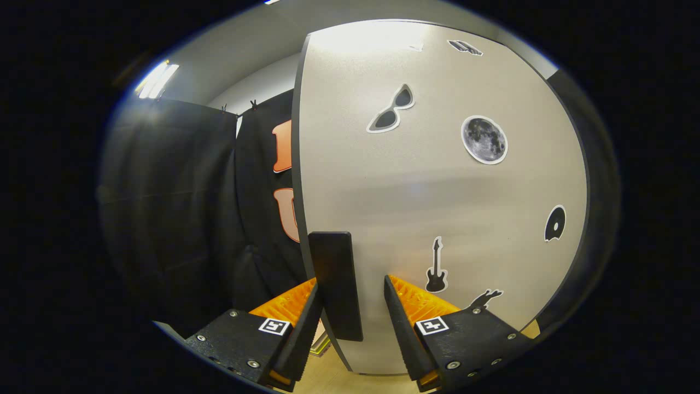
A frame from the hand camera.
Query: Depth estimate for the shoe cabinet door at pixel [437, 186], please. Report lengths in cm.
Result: roughly 12.1 centimeters
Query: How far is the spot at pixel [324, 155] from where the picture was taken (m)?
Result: roughly 0.142 meters
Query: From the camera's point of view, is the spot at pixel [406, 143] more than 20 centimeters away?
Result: nope
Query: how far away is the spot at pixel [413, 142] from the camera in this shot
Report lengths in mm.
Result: roughly 122 millimeters
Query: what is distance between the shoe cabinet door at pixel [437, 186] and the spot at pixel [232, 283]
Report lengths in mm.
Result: roughly 1067 millimeters
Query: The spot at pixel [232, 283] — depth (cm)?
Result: roughly 71.6 centimeters
